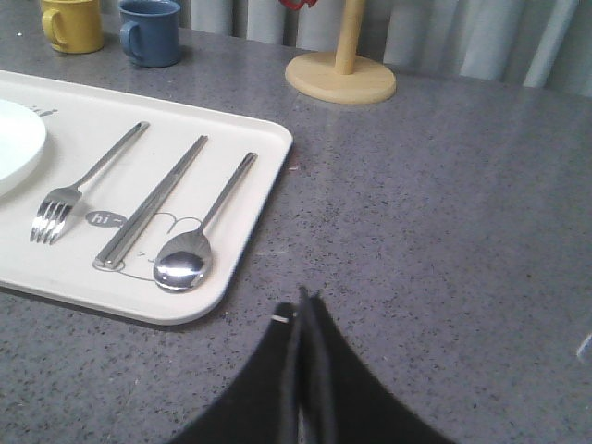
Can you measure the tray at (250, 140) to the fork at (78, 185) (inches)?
The actual distance between the tray at (250, 140) and the fork at (78, 185) is close to 6.7 inches.
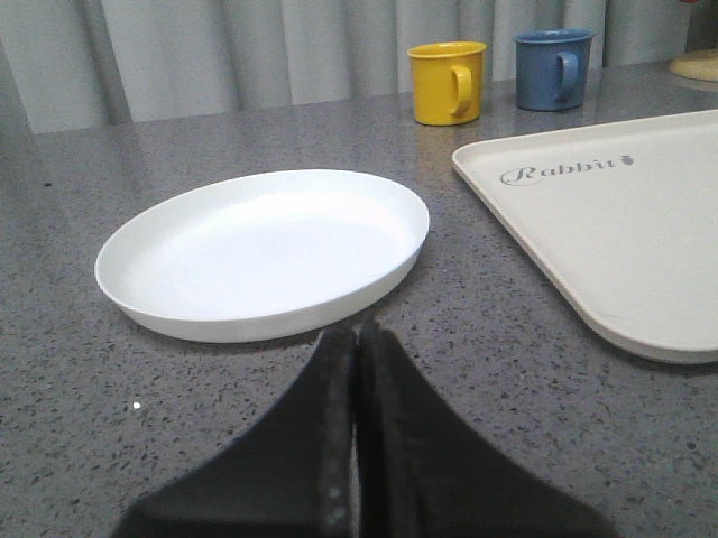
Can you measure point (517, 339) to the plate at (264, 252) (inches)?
The actual distance between point (517, 339) and the plate at (264, 252) is close to 6.5 inches.
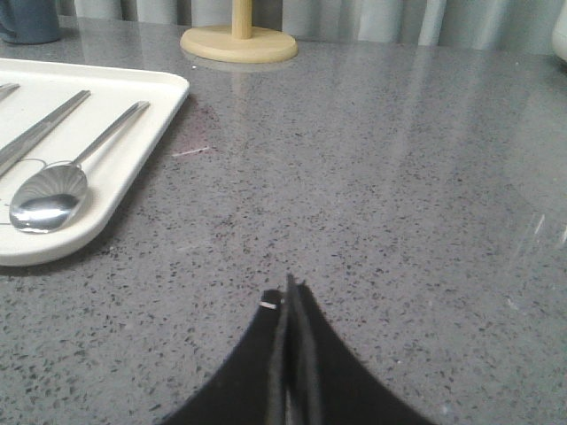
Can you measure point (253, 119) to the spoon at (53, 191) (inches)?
The actual distance between point (253, 119) and the spoon at (53, 191) is close to 7.1 inches.
